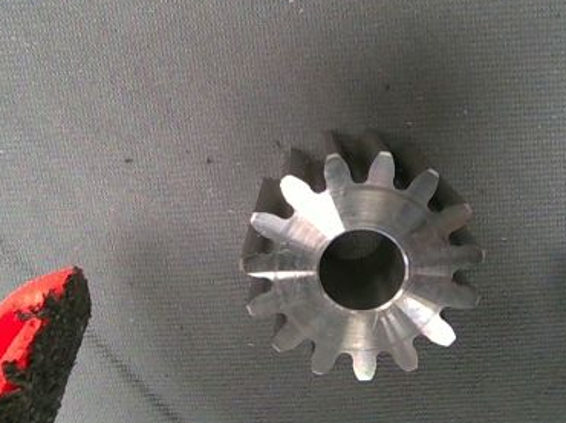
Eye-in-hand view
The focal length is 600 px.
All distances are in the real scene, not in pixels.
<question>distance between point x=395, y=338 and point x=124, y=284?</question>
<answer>approx. 6 cm</answer>
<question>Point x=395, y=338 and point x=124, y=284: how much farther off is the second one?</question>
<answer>approx. 2 cm</answer>
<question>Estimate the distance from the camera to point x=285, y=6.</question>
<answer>approx. 11 cm</answer>
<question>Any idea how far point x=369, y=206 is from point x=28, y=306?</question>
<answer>approx. 5 cm</answer>
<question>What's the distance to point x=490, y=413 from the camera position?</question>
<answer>approx. 14 cm</answer>
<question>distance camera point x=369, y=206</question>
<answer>approx. 10 cm</answer>
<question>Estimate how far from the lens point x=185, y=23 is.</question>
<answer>approx. 11 cm</answer>
